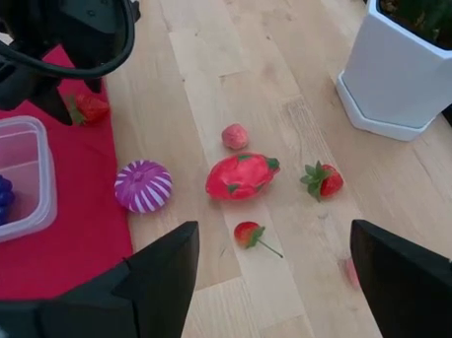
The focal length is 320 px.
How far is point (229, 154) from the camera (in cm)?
36.7
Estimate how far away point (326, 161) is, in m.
0.367
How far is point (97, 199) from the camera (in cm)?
33.1
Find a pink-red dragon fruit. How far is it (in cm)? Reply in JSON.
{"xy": [242, 176], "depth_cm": 31.1}
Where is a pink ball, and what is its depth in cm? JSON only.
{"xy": [234, 135], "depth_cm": 35.4}
